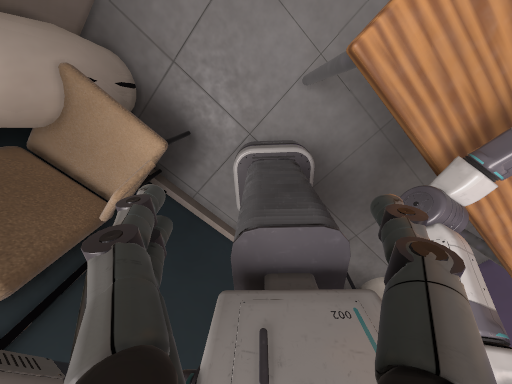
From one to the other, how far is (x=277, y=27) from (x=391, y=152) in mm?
1055

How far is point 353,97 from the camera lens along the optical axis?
117.6 cm

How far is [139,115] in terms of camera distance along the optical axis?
4.083ft

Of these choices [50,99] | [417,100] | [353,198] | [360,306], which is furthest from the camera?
[353,198]

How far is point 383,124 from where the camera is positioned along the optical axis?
123.8 centimetres

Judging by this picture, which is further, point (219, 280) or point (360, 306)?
point (219, 280)

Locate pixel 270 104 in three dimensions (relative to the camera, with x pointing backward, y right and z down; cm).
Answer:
(-120.2, 9.1, -54.7)

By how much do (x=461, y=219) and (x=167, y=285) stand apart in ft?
3.559

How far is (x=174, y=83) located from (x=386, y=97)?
1144 millimetres

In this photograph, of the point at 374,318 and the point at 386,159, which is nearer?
the point at 374,318

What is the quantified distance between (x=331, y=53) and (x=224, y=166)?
0.933m

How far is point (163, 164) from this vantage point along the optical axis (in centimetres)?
138.1

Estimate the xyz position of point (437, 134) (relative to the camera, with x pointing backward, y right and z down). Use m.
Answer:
(-0.516, 0.487, -0.154)

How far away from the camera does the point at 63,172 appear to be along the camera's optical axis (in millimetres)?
950

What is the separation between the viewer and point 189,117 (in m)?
1.244

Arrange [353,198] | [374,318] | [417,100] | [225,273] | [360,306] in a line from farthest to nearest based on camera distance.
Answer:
[353,198]
[225,273]
[417,100]
[360,306]
[374,318]

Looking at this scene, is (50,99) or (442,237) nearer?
(442,237)

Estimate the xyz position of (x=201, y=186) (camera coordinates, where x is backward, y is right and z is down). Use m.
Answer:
(-1.448, -0.410, -0.041)

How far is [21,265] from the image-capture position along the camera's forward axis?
22.72 inches

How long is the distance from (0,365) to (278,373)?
30.4 centimetres

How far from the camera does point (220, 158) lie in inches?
53.31

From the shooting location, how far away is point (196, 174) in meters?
1.408

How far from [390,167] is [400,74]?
1.087 meters
